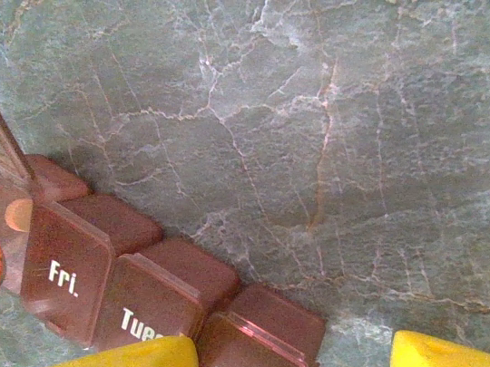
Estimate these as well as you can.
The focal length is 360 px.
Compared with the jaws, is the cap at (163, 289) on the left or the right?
left

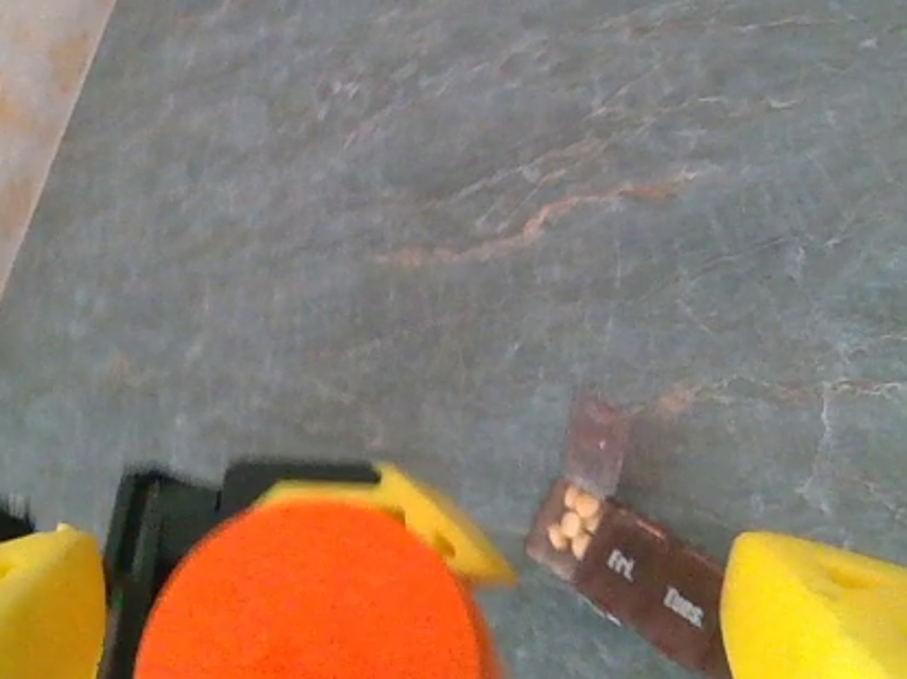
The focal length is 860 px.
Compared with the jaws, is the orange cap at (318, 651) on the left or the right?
left

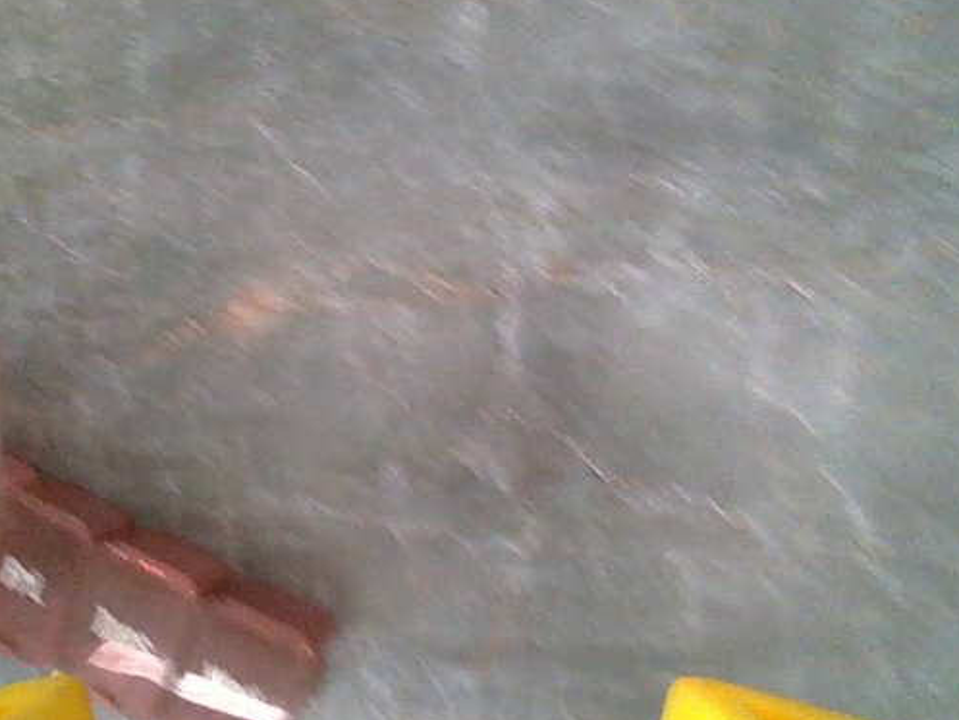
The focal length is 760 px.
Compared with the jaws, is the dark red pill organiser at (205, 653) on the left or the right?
left

